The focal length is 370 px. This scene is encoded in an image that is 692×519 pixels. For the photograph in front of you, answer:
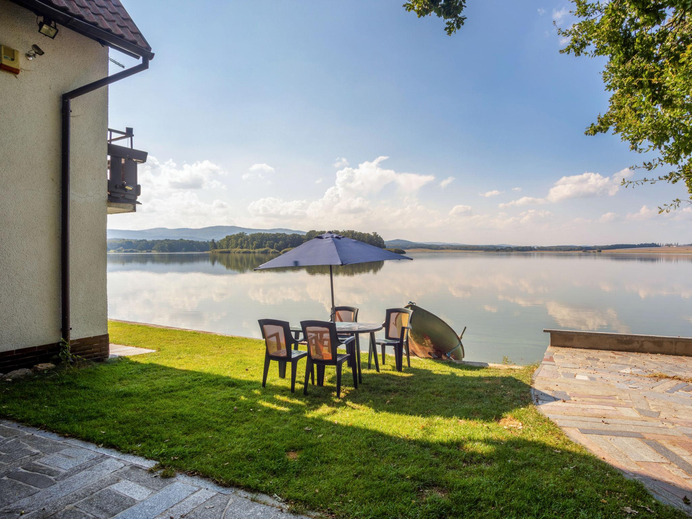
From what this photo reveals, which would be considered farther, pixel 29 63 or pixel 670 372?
pixel 670 372

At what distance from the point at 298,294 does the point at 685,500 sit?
66.5 feet

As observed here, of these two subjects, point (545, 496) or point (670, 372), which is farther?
point (670, 372)

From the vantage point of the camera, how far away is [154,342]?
758cm

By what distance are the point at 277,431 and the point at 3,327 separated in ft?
12.6

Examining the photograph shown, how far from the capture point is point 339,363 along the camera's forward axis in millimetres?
4605

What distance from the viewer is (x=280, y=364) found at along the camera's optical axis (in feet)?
17.9

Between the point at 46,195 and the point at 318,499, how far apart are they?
521 cm

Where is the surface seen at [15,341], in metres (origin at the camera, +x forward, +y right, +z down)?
(4.65, -4.18, 1.03)

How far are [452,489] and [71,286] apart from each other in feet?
17.8

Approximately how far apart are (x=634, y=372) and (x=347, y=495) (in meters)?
5.87

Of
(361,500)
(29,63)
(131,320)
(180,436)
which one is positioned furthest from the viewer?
(131,320)

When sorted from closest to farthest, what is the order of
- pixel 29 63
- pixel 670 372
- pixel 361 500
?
pixel 361 500
pixel 29 63
pixel 670 372

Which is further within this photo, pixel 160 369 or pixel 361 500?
pixel 160 369

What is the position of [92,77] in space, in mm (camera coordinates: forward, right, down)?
(5445, -3740, -2687)

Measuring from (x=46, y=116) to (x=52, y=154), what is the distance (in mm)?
509

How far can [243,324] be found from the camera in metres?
13.9

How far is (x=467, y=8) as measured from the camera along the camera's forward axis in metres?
4.38

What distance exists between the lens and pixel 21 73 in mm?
4695

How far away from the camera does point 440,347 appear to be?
303 inches

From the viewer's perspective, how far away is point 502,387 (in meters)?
5.10

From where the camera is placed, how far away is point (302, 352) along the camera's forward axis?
16.8ft

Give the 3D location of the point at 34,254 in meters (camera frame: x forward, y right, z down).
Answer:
(4.80, -4.05, -0.06)
